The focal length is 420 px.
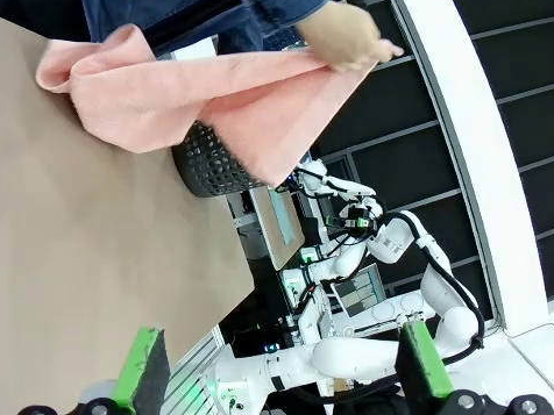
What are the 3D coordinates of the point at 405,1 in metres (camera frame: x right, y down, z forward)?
(1.359, -2.206, 3.999)

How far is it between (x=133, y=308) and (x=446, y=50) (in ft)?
14.039

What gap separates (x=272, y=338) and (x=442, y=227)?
255.7 cm

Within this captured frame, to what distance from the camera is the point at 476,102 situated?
3950mm

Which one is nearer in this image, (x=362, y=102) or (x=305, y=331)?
(x=305, y=331)

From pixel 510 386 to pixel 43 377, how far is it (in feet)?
13.396

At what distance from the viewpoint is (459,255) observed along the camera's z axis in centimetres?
441.6

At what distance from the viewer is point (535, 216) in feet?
12.900

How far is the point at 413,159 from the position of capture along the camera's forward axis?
4.371 metres

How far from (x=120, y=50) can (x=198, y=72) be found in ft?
0.481

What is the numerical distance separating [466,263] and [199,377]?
409.7 cm

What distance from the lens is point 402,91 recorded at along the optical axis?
4.303 meters

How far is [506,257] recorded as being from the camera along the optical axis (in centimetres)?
402.7

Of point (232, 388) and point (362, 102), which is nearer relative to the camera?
point (232, 388)

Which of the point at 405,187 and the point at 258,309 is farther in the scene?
the point at 405,187

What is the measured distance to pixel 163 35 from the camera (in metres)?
0.752

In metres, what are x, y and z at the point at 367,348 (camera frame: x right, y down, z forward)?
(0.219, 0.343, 0.975)

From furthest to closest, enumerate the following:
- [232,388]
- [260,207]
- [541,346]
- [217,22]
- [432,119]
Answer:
1. [432,119]
2. [541,346]
3. [260,207]
4. [232,388]
5. [217,22]

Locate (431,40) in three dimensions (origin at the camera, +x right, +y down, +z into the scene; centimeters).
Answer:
(160.3, -176.2, 398.3)

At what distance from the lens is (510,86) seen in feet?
12.678

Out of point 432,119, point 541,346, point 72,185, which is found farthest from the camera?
point 432,119

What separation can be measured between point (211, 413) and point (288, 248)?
1.495 meters

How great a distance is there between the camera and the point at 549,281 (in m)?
3.956
